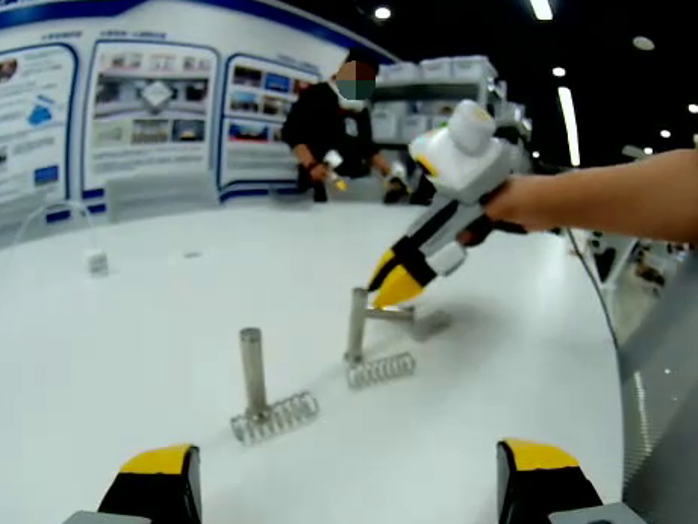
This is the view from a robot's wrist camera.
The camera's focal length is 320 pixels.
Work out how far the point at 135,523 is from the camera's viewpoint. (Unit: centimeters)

4.5cm.

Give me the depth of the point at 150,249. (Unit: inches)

20.6in.

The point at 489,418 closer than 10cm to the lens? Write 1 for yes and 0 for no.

0

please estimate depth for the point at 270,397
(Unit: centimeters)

19.1cm.

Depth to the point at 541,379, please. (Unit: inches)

8.9in.

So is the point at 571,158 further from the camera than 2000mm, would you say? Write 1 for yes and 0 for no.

1

